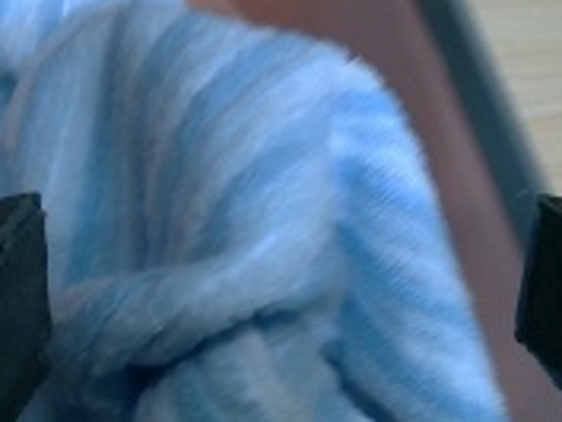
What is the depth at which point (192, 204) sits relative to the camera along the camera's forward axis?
0.426 ft

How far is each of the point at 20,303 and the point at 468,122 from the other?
0.402 feet

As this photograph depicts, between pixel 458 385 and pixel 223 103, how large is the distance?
0.088 metres

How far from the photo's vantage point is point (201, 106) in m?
0.133

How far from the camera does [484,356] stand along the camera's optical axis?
0.174 meters

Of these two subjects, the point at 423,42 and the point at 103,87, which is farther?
the point at 423,42

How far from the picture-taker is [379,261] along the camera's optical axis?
0.170 m

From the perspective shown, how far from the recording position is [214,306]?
0.392 ft

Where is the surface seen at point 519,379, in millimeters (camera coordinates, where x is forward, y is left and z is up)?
(172, -57, -40)

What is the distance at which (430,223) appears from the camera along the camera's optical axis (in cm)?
17.1

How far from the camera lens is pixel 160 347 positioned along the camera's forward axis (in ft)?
0.398

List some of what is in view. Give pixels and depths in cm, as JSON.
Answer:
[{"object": "bunched blue-and-white striped cloth", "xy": [220, 242], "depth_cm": 12.6}]

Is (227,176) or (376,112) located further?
(376,112)

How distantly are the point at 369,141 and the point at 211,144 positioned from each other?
51mm

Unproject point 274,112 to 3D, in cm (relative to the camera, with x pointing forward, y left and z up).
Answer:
(13.5, 0.1, 1.9)

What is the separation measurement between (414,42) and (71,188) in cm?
9.4

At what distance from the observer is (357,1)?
196 millimetres

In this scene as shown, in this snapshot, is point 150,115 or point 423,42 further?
point 423,42
